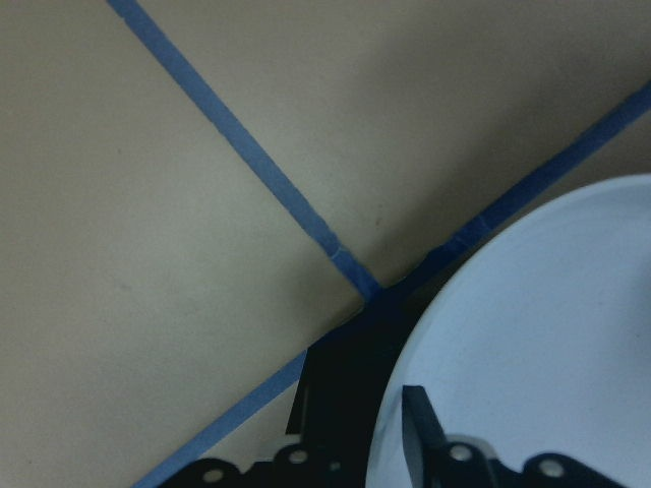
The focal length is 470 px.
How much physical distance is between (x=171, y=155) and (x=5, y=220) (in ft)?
0.292

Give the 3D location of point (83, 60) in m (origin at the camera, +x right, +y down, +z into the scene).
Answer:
(-0.107, -0.082, 0.207)

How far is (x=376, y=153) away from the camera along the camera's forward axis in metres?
0.207

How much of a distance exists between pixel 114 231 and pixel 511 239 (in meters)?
0.175

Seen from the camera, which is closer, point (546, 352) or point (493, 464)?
point (493, 464)

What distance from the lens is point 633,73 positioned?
0.633ft

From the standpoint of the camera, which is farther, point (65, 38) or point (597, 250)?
point (65, 38)

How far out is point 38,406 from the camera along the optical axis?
0.805 ft

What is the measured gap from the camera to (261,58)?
0.663ft

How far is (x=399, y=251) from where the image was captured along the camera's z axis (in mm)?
215

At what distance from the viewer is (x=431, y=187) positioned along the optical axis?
20.8cm

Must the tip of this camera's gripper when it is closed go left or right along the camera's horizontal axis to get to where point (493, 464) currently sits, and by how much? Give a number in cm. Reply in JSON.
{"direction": "right", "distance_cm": 2.8}

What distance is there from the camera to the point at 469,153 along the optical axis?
0.204 m

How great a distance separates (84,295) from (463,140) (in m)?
0.192

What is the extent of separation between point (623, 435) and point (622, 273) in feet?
0.229

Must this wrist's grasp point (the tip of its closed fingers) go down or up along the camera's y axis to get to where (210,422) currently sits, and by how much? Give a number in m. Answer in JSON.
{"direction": "down", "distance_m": 0.033}

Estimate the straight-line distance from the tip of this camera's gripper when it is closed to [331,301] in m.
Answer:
0.071

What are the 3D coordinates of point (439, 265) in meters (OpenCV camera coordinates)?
(0.051, 0.009, 0.214)

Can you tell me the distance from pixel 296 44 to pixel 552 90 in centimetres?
10.9

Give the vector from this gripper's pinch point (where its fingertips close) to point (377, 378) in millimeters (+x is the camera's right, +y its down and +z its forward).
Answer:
(8, -3, 31)

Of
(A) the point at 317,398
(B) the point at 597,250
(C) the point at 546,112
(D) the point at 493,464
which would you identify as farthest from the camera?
(C) the point at 546,112

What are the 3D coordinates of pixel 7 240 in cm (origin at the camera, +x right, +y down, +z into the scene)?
(-15.5, -0.3, 22.7)

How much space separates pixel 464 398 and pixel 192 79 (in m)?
0.174

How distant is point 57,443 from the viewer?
0.818ft

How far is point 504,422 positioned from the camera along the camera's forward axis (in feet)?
0.616

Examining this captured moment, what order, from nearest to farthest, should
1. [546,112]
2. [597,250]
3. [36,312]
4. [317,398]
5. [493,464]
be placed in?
[493,464]
[317,398]
[597,250]
[546,112]
[36,312]
